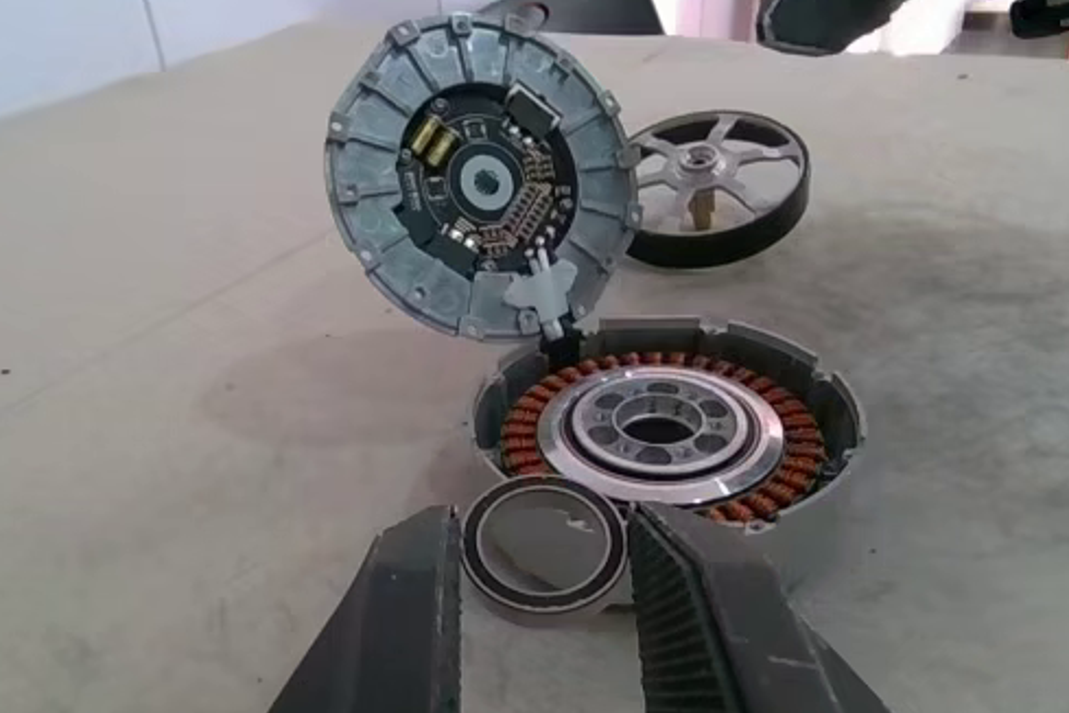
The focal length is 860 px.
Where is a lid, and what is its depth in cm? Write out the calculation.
Position in the image: (477, 152)
Opposite edges: (350, 88), (612, 270)
Apparent span = sqrt((612 - 350)^2 + (270 - 88)^2) = 319 px
True span ≈ 8.5 cm
Distance from the camera = focal length * true span / apparent span = 860 * 8.5 / 319 = 22.9 cm
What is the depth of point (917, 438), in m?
0.234
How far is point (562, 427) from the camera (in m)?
0.212
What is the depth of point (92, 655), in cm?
19.5
